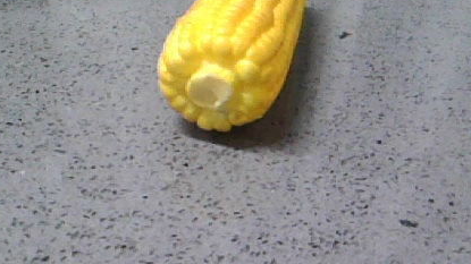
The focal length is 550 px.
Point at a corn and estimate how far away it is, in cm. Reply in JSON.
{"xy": [225, 59], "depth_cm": 20.3}
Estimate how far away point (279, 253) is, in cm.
18.2
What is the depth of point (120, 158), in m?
0.21
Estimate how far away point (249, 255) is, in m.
0.18
